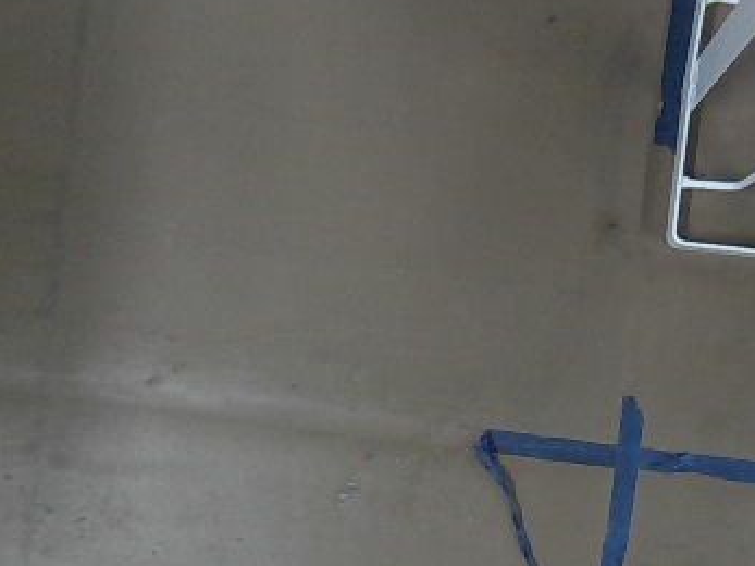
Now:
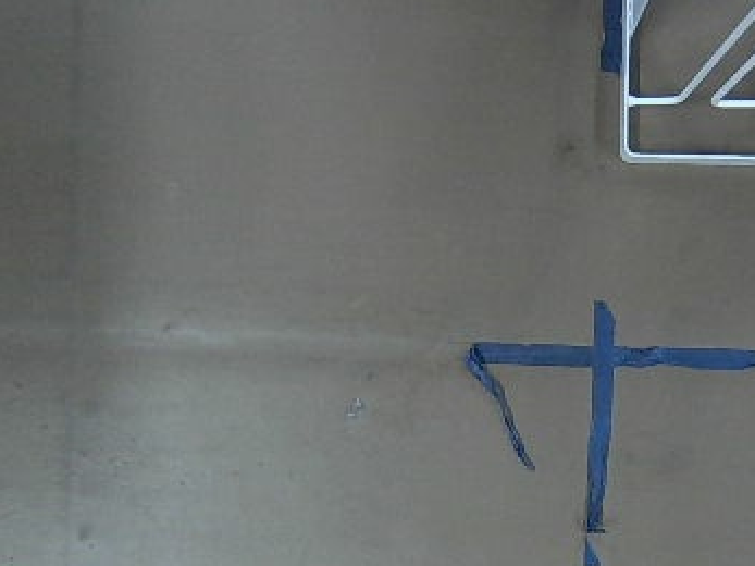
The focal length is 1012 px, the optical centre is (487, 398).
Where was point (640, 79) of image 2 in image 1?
[697, 158]
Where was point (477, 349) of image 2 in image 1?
[489, 437]
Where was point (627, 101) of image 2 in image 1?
[681, 181]
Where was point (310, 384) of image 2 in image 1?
[302, 458]
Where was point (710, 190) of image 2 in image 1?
out of view
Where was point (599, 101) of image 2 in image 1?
[649, 177]
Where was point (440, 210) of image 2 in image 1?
[463, 280]
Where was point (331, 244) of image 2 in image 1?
[340, 307]
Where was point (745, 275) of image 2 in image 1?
out of view
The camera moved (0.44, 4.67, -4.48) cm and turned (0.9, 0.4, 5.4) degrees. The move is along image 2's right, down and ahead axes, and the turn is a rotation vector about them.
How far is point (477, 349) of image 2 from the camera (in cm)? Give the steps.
Same point in image 1: (489, 437)
Lens distortion: small
Without the rotation = (489, 437) rotated by (-0.9, -0.4, -5.4) degrees = (486, 453)
Parallax in y = 453 - 349 = 104 px
Pixels from centre = 453 - 398 = 55 px
Depth = (focal length * move down - pixels from centre * move ahead) / parallax = (1012 * 4.67 - 55 * (-4.48)) / 104 = (4726.04 - (-246.4)) / 104 = 4972.44 / 104 = 47.8 cm
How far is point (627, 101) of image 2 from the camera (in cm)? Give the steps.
Same point in image 1: (681, 181)
Lens distortion: small
Without the rotation = (681, 181) rotated by (-0.9, -0.4, -5.4) degrees = (653, 181)
Parallax in y = 181 - 101 = 80 px
Pixels from centre = 181 - 398 = -217 px
Depth = (focal length * move down - pixels from centre * move ahead) / parallax = (1012 * 4.67 - (-217) * (-4.48)) / 80 = (4726.04 - 972.16) / 80 = 3753.88 / 80 = 46.9 cm
